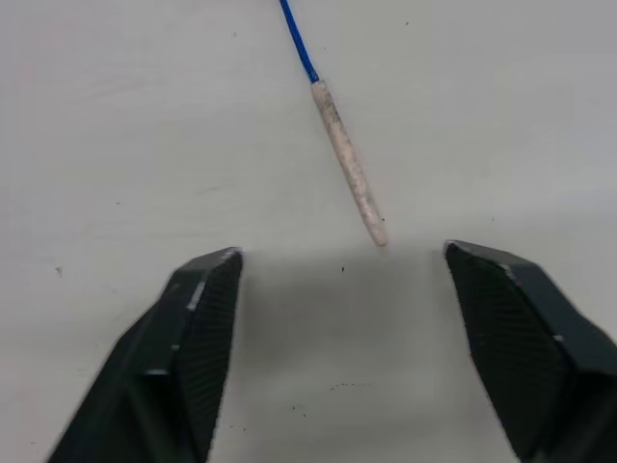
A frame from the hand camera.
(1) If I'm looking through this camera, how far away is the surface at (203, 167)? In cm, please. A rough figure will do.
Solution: approximately 11 centimeters
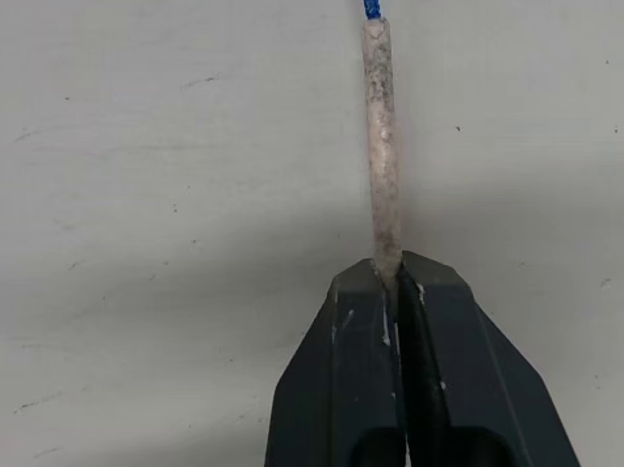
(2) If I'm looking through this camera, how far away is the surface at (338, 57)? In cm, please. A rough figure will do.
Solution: approximately 10 centimeters
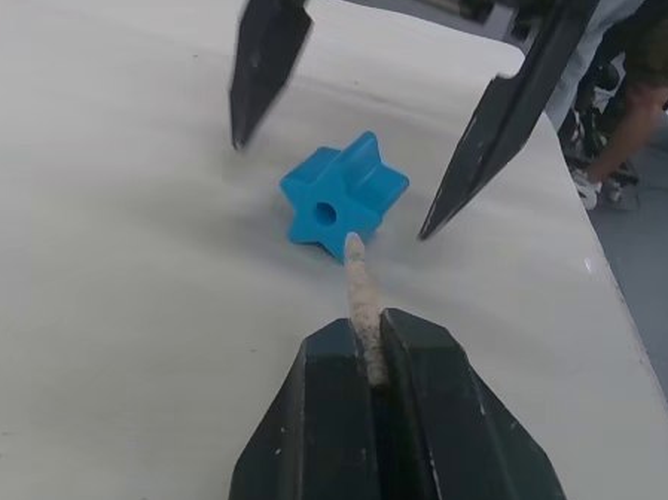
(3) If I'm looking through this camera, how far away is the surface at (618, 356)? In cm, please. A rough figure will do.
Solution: approximately 17 centimeters
